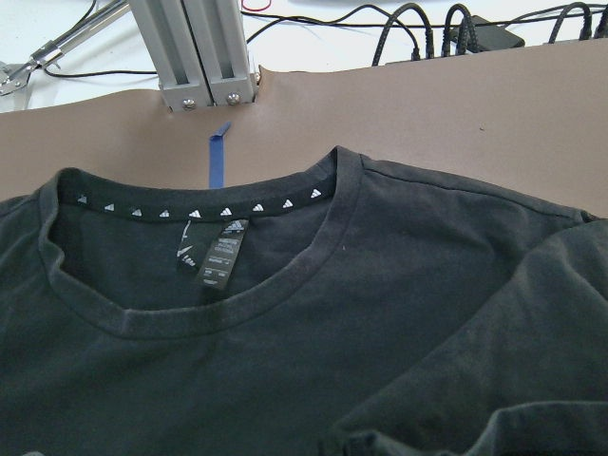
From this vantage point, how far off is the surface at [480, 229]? Looks like 10.0in.
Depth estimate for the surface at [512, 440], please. Its depth is about 7.6in.
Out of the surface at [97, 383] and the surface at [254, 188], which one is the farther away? The surface at [254, 188].
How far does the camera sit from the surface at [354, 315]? Its depth is about 9.2in.
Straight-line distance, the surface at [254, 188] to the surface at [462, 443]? Best guess: 7.0in.
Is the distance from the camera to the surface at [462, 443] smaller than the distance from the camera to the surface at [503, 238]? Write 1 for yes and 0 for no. 1
